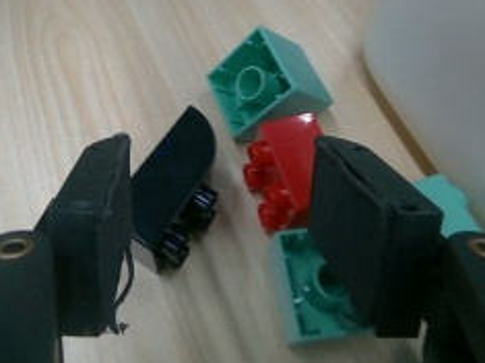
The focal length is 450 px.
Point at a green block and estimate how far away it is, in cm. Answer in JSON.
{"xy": [267, 85], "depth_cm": 16.7}
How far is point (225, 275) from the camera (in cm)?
15.4
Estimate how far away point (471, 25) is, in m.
0.124
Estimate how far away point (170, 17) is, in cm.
21.3
